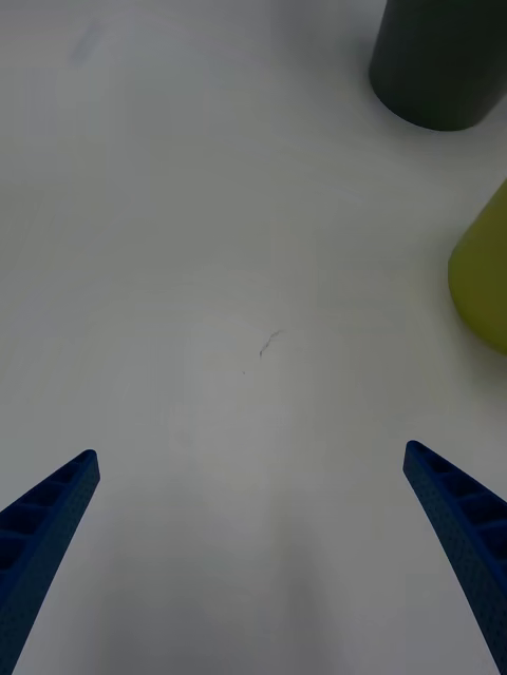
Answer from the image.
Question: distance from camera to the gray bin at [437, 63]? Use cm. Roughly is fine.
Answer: 42 centimeters.

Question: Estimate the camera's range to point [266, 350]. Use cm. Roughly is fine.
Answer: 36 centimeters.

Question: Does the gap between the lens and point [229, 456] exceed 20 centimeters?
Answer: Yes.

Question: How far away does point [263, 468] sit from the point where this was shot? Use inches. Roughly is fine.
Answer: 12 inches.

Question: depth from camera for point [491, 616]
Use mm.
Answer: 105 millimeters.

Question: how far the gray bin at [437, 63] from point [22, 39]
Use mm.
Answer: 448 millimeters.

